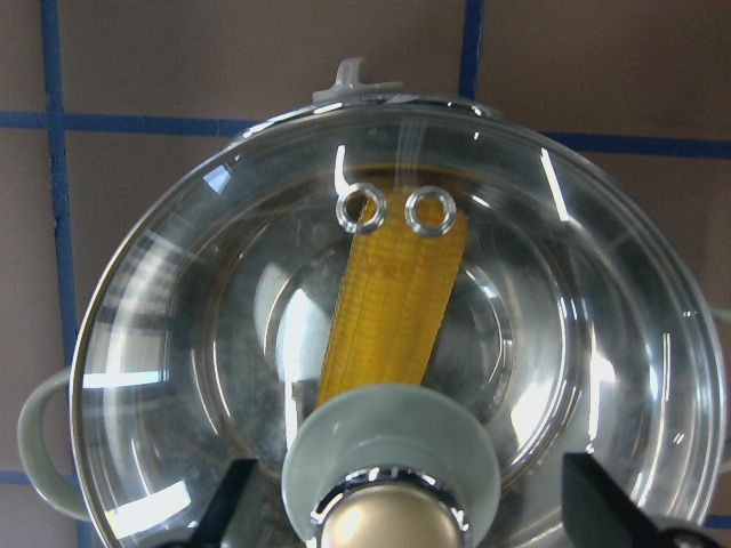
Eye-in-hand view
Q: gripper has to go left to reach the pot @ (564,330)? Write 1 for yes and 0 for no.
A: 0
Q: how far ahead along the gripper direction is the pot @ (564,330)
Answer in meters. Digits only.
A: 0.10
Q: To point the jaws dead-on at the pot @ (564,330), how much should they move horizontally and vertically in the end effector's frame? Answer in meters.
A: right 0.08 and up 0.02
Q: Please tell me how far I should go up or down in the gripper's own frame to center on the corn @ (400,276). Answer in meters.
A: up 0.05
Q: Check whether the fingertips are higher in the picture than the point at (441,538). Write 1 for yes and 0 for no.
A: 1
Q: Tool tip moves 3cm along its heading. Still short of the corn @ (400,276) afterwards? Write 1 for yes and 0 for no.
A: 1
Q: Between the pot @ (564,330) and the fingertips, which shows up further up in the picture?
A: the pot @ (564,330)
